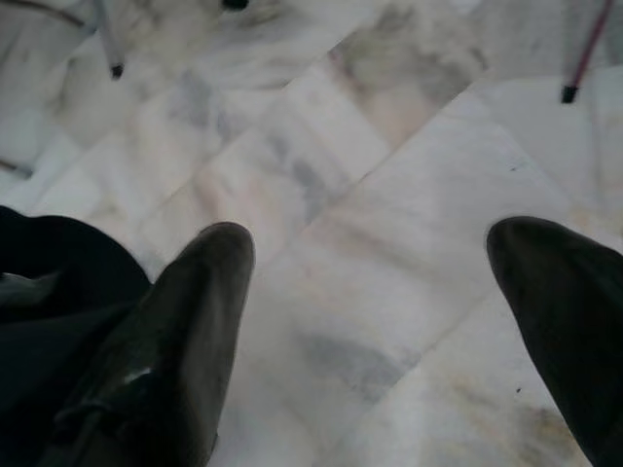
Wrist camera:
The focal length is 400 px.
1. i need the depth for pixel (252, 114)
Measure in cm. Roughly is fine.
92 centimetres.
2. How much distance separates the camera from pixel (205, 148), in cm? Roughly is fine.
90 centimetres.
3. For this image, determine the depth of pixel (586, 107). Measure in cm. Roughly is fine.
82 centimetres.
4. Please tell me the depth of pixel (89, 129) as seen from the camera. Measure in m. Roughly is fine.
0.97 metres.
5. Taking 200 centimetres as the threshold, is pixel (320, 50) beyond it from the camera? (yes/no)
No.
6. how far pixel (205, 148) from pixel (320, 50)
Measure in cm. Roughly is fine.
37 centimetres.
